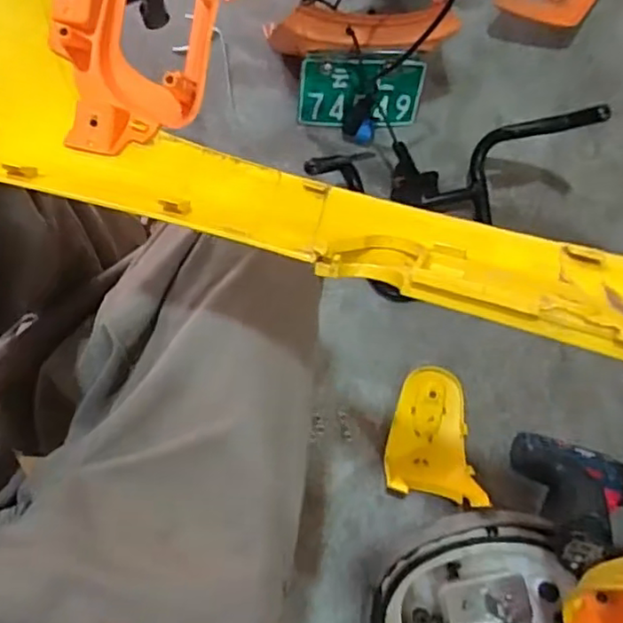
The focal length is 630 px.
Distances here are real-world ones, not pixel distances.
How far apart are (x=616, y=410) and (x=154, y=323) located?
0.682m

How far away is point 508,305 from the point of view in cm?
20.7

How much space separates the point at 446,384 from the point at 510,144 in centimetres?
36.6

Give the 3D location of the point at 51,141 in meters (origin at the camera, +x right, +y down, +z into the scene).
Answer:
(-0.139, -0.091, 0.325)

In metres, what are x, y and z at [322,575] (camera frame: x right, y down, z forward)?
(0.011, 0.309, 0.771)

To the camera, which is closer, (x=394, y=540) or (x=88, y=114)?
(x=88, y=114)

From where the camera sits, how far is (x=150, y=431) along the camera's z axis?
389mm

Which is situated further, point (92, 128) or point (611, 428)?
point (611, 428)

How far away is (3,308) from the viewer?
16.21 inches

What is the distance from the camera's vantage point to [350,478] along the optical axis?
794 millimetres

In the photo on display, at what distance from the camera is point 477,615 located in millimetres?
689

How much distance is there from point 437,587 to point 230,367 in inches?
18.98

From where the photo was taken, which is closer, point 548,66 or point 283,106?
point 283,106

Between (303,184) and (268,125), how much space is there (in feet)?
1.942

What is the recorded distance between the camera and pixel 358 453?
799mm

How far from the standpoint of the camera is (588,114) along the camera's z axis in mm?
718

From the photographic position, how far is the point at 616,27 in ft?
3.183

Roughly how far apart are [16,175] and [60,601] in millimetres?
223

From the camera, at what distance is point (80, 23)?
0.340m

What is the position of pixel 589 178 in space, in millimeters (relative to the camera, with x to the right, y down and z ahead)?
(394, -190, 927)

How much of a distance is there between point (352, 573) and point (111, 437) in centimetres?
47.8

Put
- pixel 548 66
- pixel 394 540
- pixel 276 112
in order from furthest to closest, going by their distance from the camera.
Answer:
pixel 548 66 → pixel 276 112 → pixel 394 540

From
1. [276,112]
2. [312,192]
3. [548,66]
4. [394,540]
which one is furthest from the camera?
[548,66]
